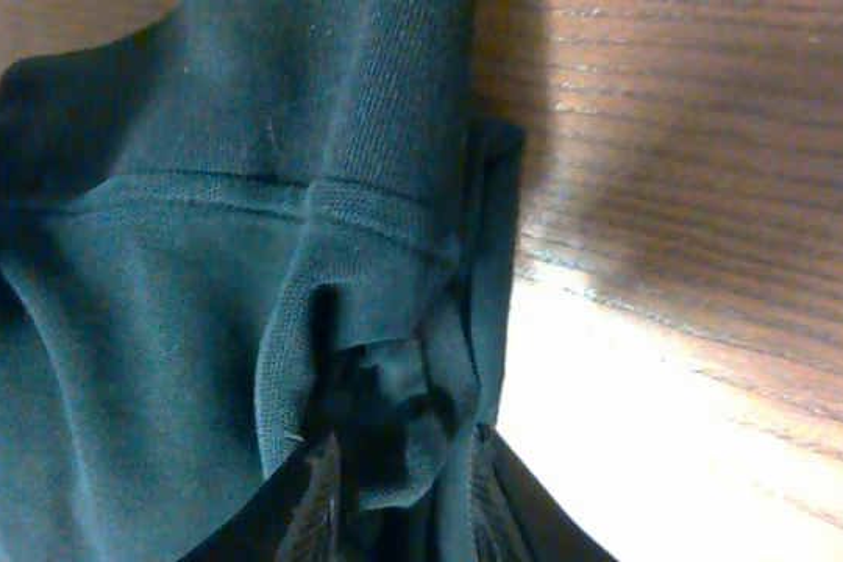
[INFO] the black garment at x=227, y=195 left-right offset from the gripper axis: 4.1 cm left
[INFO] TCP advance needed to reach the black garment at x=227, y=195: 4.2 cm
